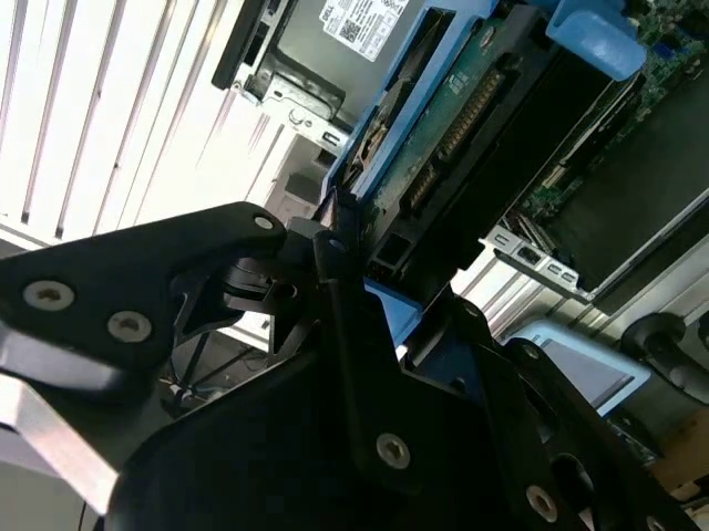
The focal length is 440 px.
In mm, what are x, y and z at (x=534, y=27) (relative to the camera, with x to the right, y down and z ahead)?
(41, -53, 97)

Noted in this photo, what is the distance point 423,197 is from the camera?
118 mm

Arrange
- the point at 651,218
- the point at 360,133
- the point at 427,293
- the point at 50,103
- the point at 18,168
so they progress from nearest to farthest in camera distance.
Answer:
the point at 427,293 < the point at 360,133 < the point at 651,218 < the point at 50,103 < the point at 18,168

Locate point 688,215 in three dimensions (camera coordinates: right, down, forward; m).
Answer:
(0.249, -0.036, 0.321)

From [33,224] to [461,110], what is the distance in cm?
58.7

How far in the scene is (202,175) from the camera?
0.49 m

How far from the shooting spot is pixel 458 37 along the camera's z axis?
0.408 feet

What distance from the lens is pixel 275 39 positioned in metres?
0.27

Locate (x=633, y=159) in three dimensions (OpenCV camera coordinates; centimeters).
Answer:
(26.8, -9.9, 41.5)

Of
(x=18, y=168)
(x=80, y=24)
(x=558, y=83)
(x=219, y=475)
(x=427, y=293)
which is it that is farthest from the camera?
(x=18, y=168)

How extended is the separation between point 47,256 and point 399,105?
0.423 ft

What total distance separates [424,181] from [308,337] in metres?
0.05

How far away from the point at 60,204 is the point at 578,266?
570mm

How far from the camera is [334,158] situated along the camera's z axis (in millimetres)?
440

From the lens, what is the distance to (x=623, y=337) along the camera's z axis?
2.000 feet

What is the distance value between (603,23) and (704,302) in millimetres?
652

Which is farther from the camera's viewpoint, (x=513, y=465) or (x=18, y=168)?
(x=18, y=168)

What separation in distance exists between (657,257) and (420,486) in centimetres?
35.9

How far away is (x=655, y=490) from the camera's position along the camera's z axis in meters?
0.09

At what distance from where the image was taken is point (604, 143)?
443 mm

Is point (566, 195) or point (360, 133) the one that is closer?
point (360, 133)

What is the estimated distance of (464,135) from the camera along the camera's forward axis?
0.358 feet
